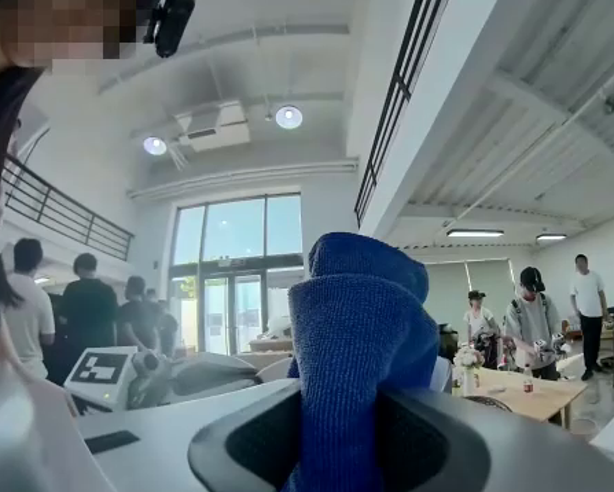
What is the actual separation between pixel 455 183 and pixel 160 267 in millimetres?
6111

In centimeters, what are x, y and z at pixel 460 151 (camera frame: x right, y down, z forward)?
(149.6, -101.2, 168.5)

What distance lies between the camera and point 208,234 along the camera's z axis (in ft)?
17.124

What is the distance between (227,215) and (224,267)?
54.82 inches

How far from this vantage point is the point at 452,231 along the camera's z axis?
2745 millimetres

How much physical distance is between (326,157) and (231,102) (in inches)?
92.49

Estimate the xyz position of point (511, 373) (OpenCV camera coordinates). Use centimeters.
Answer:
(172.3, 104.9, 103.0)

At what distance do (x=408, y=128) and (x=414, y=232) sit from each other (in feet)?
8.116

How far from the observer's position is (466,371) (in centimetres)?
97.6

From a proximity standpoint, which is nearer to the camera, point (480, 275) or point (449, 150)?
point (449, 150)

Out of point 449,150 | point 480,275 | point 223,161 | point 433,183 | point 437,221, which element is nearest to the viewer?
point 449,150

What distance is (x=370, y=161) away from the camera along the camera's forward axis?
10.765 feet

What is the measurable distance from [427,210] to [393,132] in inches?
45.19

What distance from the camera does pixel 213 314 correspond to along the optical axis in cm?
449.9

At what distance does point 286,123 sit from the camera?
393.3 cm

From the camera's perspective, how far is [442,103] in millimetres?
1052

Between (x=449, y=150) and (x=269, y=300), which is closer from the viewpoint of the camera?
(x=449, y=150)

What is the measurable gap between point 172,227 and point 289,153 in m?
3.558

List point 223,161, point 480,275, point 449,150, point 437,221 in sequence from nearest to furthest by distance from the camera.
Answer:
point 449,150
point 437,221
point 480,275
point 223,161

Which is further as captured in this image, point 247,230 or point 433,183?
point 247,230

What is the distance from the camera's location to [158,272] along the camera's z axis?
15.171 feet

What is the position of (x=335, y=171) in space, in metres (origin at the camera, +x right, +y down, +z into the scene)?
(0.673, -1.860, 5.019)

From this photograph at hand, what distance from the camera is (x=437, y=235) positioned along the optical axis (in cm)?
355.3
